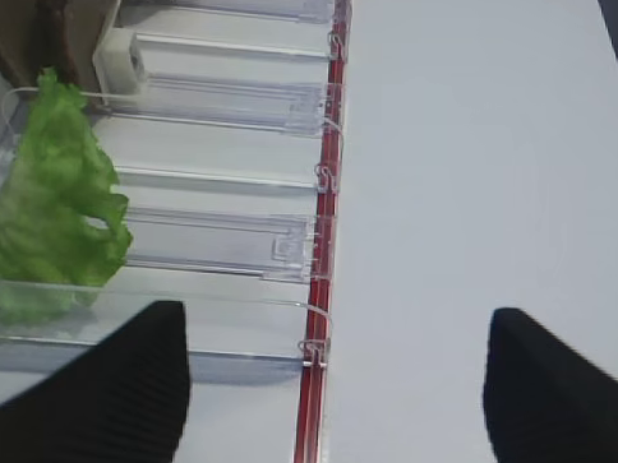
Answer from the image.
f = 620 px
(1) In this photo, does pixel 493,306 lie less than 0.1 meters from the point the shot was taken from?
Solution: no
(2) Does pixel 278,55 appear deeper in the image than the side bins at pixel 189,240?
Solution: yes
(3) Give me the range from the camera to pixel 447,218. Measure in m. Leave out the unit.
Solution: 0.354
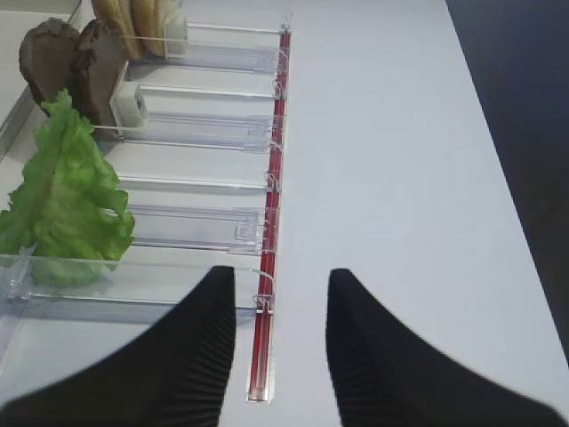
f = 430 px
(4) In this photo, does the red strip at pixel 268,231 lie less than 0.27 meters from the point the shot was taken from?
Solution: no
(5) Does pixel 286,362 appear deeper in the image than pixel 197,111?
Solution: no
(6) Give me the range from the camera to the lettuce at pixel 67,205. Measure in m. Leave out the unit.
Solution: 0.273
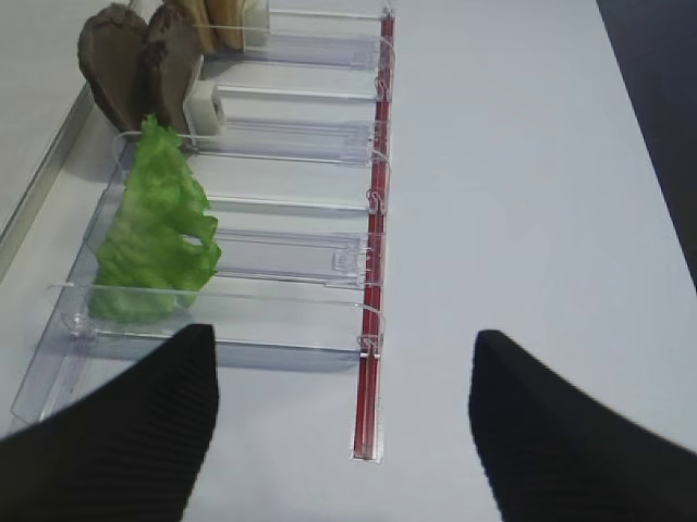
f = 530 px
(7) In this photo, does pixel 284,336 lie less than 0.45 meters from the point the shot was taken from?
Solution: yes
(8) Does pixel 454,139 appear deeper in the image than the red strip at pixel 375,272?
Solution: yes
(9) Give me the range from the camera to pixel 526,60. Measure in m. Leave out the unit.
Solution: 0.468
